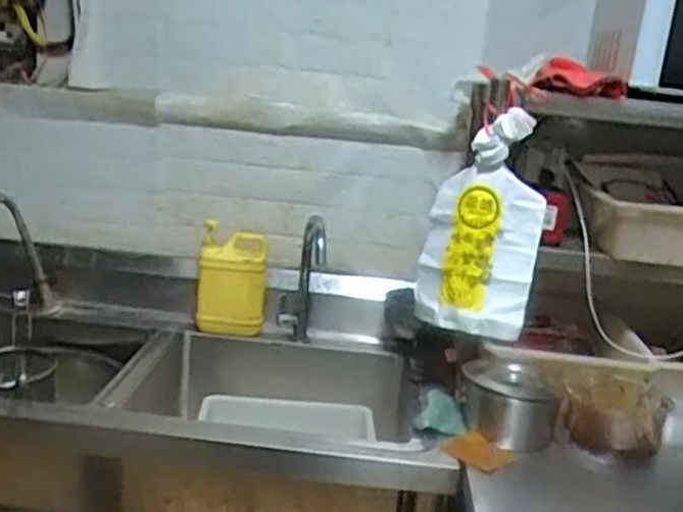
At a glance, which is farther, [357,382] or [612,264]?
[357,382]

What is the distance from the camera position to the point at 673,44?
4.264ft

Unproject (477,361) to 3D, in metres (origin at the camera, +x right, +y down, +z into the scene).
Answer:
(0.250, 0.195, 1.392)

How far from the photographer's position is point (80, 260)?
5.810ft

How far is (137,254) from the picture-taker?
179.0cm

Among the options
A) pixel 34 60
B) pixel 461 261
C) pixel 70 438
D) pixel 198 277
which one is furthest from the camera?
pixel 198 277

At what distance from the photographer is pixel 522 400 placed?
4.246 feet

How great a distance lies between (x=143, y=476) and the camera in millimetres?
1298

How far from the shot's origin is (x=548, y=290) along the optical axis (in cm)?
160.5

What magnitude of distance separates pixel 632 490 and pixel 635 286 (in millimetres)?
538

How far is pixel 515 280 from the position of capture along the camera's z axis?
4.618 ft

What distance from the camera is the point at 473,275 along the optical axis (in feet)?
4.627

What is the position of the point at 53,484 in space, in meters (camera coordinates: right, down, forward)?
(-0.504, 0.401, 1.331)

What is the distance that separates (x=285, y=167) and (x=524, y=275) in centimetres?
68.0

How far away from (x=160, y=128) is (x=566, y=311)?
0.984 meters

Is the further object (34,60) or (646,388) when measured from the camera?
(34,60)

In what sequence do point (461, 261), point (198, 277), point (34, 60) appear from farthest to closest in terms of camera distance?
point (198, 277), point (34, 60), point (461, 261)

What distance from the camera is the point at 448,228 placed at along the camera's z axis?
1.458m

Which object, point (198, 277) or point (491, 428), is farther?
point (198, 277)

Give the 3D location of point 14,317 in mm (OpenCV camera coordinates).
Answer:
(-705, 133, 1642)

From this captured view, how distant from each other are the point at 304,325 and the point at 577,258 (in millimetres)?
630

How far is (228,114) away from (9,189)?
20.38 inches

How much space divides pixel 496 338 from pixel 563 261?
22.6cm
